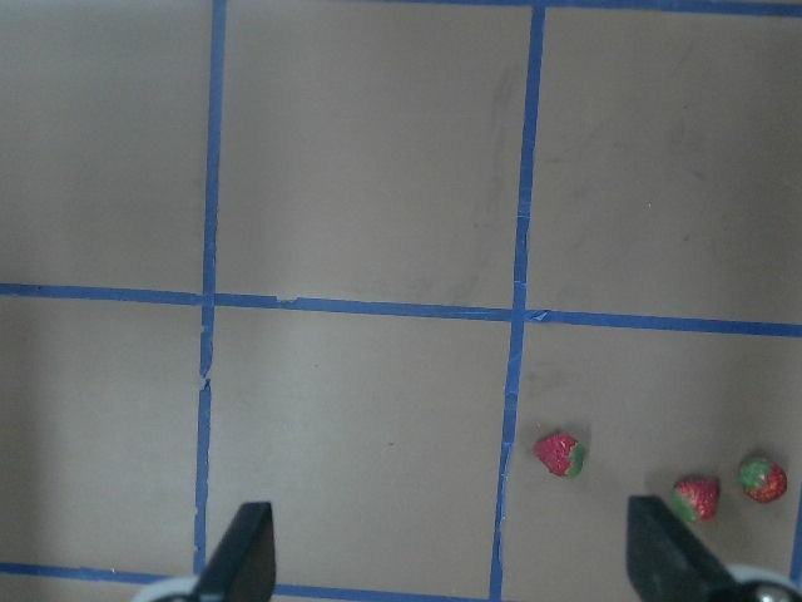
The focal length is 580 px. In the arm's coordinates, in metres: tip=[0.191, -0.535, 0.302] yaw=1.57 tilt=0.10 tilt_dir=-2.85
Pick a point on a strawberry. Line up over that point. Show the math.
Strawberry: at (765, 482)
Going straight down, the gripper lands at: (434, 372)
Offset right in the picture ≈ 0.241 m
Offset up in the picture ≈ -0.084 m
Picture right, in the arm's axes = (cos(yaw), sin(yaw)) = (cos(1.57), sin(1.57)) = (0.001, 1.000)
Picture up, in the arm's axes = (-sin(yaw), cos(yaw)) = (-1.000, 0.001)
Move = offset right × picture right + offset up × picture up = 0.241 × (0.001, 1.000) + (-0.084) × (-1.000, 0.001) = (0.084, 0.241) m
New position = tip + move = (0.191, -0.535) + (0.084, 0.241) = (0.275, -0.294) m
Length of the move = √(0.084² + 0.241²) = 0.255 m
Lined up to begin with (within 0.02 m)? 0.255 ≥ 0.02, so no
